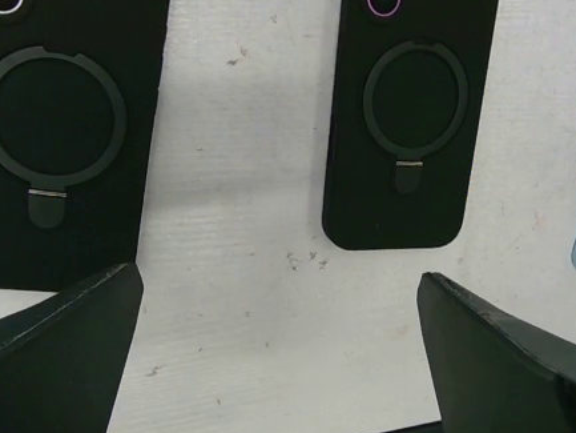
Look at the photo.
Is it the case that the surface at x=454, y=417 lies farther from the camera than the surface at x=282, y=287? Reply YES or NO.
Answer:
NO.
Camera-to-surface at x=487, y=264 range? No need to be exact. Reply in plain English.
Answer:
Approximately 30 cm.
What's the camera's distance to the surface at x=144, y=296? No need to be exact. Reply in plain English.
Answer:
Estimated at 25 cm.
